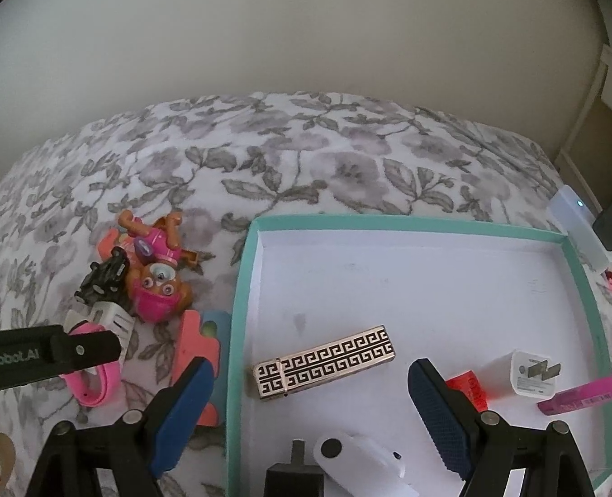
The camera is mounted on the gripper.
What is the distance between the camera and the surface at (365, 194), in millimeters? Roughly 235 millimeters from the viewpoint.
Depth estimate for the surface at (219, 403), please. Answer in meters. Looks like 0.125 meters.
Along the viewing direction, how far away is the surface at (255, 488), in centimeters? About 10.8 centimeters.
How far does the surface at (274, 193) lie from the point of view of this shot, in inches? Maybe 9.3 inches.
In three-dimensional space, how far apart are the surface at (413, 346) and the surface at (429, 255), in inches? 2.8 inches or so.
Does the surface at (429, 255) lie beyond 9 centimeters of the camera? Yes.
